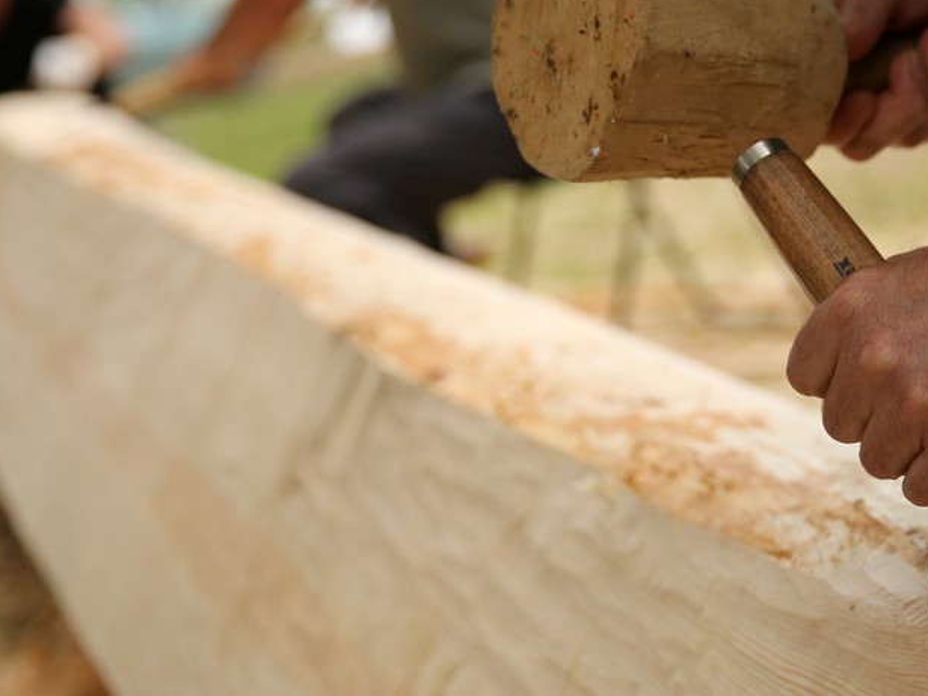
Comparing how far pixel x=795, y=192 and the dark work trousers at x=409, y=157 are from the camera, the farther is the dark work trousers at x=409, y=157.
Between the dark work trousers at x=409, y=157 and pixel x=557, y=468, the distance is 1.31 m.
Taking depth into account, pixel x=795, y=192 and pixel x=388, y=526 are 0.61 m apart.
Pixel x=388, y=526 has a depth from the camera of 2.05 m.
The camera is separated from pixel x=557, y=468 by 1.96 m.
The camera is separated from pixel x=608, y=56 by 1.71 m.
